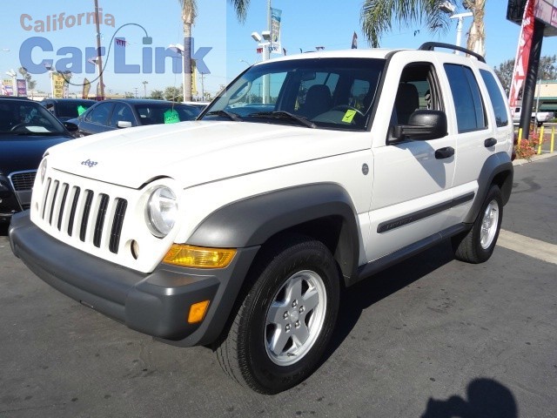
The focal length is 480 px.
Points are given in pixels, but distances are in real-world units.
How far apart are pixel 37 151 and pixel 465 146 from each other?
4326mm

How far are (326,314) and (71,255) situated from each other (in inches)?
57.4

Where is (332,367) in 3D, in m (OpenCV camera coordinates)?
(0.33, 0.97, 2.92)

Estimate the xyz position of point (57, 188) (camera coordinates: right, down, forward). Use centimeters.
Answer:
(-131, -12, 285)

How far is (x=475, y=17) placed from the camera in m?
13.7

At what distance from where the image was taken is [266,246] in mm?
2428

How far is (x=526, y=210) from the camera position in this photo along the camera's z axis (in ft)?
25.1

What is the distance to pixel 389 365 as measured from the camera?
9.70 ft

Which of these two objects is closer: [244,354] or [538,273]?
[244,354]

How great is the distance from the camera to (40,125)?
6.23 meters

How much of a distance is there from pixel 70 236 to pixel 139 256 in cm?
63

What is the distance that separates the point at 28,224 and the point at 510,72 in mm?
87695

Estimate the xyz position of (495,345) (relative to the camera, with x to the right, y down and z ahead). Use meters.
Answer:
(1.47, 0.92, 3.25)

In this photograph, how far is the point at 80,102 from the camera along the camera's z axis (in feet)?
45.2

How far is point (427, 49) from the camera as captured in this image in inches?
158

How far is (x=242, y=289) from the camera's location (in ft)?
7.63

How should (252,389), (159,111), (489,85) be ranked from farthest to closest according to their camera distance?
(159,111)
(489,85)
(252,389)

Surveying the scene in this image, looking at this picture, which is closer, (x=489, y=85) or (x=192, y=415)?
(x=192, y=415)

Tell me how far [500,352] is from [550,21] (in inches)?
560

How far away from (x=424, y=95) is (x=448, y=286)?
1.71 meters

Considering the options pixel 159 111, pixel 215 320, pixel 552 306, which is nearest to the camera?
pixel 215 320

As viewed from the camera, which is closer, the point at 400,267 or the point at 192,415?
the point at 192,415

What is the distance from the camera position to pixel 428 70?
376 centimetres
